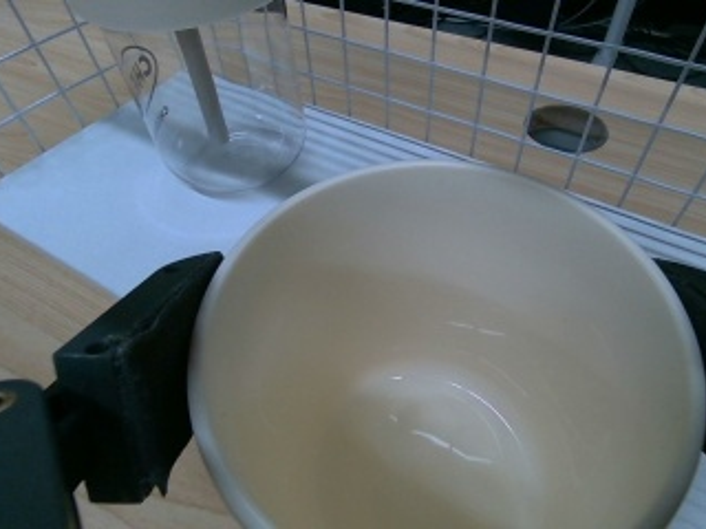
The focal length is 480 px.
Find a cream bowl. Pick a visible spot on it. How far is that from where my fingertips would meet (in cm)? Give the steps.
Where the fingertips would meet: at (427, 292), depth ≈ 11.2 cm
Cream bowl: at (446, 380), depth ≈ 12.1 cm
Forward = object depth − fingertip depth = 12.1 − 11.2 = 0.9 cm
Right of the fingertips ≈ 0.6 cm
Down from the fingertips ≈ 2.3 cm
Straight-line distance = √(forward² + right² + down²) = √(0.9² + 0.6² + 2.3²) = 2.5 cm
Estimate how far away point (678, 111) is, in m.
0.299
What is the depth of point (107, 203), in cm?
23.2
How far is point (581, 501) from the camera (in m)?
0.087
